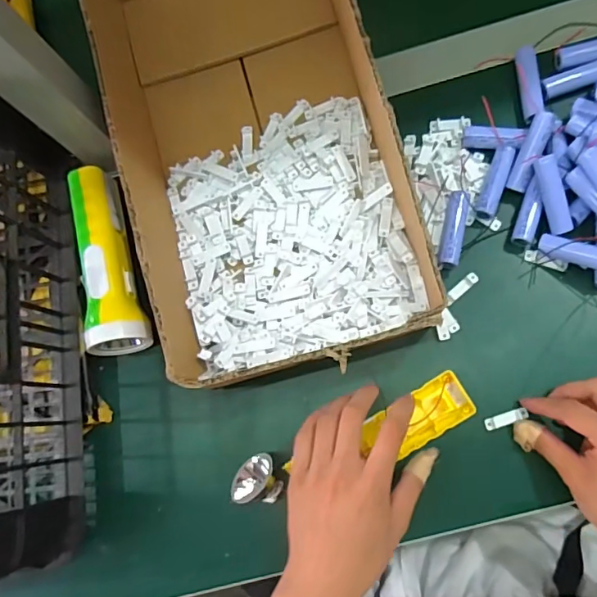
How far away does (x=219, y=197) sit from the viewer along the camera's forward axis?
0.479m

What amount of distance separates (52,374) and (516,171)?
1.503 ft

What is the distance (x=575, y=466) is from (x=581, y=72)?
343 millimetres

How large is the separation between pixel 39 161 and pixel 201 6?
0.215 m

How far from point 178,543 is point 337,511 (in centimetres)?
18.5

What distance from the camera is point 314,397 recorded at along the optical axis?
0.428m

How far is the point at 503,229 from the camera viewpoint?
42.5 centimetres

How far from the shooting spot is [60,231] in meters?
0.491

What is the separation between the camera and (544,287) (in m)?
0.410

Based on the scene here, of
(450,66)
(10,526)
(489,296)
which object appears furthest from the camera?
(450,66)

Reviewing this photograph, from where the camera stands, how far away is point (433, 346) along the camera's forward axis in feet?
1.366

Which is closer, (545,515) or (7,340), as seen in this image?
(7,340)

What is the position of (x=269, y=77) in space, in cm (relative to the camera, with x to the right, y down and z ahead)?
(-2.4, -21.2, 50.9)

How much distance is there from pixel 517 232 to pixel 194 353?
0.966 ft

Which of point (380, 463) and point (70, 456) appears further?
point (70, 456)

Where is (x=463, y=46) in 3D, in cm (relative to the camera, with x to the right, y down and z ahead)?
(15.5, -22.8, 45.8)

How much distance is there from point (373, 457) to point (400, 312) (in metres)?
0.131

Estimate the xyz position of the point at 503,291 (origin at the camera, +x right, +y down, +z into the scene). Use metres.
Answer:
(0.184, -0.005, 0.419)

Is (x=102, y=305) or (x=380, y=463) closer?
(x=380, y=463)

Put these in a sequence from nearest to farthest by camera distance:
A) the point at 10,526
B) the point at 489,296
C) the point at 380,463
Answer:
the point at 380,463
the point at 10,526
the point at 489,296

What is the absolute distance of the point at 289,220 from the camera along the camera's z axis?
45.2 centimetres

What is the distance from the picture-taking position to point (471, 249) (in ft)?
1.409

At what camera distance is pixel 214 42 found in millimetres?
522
